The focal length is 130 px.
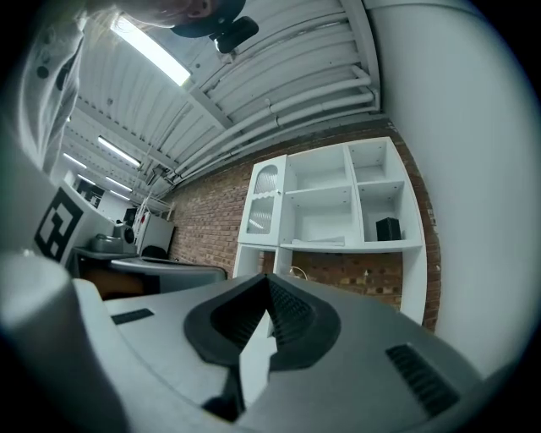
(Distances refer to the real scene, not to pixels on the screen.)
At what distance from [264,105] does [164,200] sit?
163.94 inches

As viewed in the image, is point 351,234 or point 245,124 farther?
point 245,124

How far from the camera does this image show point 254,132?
1.336 m

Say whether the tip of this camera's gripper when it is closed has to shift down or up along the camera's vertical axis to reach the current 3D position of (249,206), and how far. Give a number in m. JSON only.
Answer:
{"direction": "up", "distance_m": 0.092}

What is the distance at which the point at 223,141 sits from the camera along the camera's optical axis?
1.649 meters

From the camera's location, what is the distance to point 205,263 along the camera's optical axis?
1380 mm

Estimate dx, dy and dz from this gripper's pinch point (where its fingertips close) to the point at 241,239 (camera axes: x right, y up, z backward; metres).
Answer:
(-0.166, -0.122, -0.690)

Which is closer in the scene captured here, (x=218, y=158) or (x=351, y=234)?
(x=351, y=234)

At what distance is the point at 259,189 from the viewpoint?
2.897 feet

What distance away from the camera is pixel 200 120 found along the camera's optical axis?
1570mm

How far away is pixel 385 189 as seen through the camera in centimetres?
52.9

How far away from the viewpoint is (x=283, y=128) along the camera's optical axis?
1.281 meters

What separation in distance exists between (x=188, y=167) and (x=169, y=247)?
5.360ft

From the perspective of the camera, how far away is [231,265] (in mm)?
1170

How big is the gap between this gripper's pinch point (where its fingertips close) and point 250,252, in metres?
0.798

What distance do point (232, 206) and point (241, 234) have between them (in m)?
0.735

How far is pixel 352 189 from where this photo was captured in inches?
22.54

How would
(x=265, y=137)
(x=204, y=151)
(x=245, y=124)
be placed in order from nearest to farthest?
(x=245, y=124) < (x=265, y=137) < (x=204, y=151)

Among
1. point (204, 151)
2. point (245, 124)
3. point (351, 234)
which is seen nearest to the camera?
point (351, 234)

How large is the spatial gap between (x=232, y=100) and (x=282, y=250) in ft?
6.003

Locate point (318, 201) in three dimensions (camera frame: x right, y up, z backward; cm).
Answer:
(32.2, 6.9, -79.2)

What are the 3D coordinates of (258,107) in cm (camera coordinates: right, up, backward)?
(-13.0, 134.1, -136.7)

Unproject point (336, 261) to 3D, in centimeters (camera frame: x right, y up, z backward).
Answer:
(43.3, -31.6, -73.3)

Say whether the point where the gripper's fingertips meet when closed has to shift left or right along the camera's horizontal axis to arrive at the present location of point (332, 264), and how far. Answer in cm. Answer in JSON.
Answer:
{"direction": "right", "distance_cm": 41.9}

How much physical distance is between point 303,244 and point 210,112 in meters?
1.846

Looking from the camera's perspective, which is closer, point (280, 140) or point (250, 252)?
point (250, 252)

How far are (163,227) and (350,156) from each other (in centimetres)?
281.5
